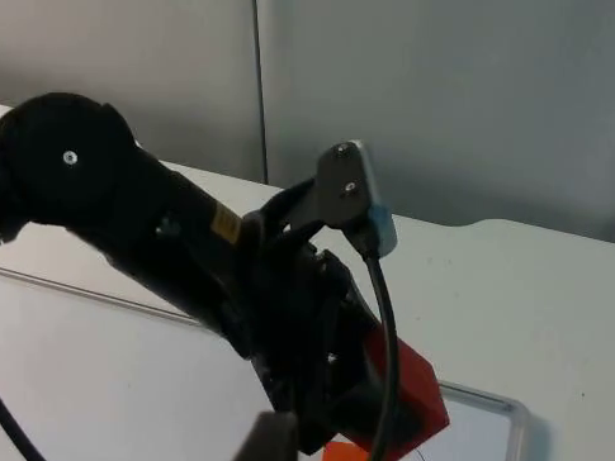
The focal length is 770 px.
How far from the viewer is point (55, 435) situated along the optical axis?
0.616 meters

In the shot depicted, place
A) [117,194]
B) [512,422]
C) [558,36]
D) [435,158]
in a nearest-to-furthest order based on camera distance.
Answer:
[117,194], [512,422], [558,36], [435,158]

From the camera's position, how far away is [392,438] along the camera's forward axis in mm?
433

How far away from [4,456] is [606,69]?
0.593 m

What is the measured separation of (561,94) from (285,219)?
0.419 m

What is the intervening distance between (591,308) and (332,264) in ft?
1.358

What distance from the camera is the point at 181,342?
2.237 feet

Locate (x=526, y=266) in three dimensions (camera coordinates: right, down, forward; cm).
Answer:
(21.8, 3.6, 76.2)

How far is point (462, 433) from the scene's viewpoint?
0.622 metres

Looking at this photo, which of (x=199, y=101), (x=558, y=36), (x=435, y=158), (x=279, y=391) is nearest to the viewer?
(x=279, y=391)

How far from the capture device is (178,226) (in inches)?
13.72

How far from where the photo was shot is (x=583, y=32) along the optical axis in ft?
2.173

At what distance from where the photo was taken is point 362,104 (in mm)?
794

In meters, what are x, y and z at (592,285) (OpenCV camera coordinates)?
(0.277, 0.054, 0.746)

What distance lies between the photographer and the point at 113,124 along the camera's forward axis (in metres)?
0.330

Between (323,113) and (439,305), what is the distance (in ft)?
0.793

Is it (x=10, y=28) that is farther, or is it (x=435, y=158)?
(x=10, y=28)

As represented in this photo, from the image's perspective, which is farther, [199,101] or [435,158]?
[199,101]

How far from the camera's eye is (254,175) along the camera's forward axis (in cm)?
92.6

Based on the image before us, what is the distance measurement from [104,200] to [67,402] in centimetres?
36.1

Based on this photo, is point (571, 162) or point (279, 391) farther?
point (571, 162)

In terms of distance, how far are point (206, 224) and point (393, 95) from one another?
0.459 m

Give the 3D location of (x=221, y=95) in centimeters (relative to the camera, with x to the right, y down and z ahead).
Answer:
(-9.4, -14.7, 85.3)
